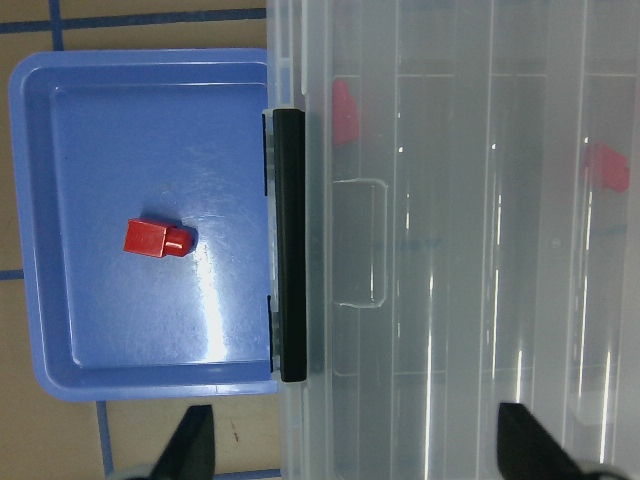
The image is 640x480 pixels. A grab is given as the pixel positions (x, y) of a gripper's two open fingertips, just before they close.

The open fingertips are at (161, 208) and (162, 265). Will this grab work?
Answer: Yes

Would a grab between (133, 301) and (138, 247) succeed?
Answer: No

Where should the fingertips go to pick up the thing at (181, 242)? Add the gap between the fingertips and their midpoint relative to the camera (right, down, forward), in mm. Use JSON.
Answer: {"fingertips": [[158, 264], [168, 211]], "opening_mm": 54, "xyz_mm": [-160, -1, 460]}

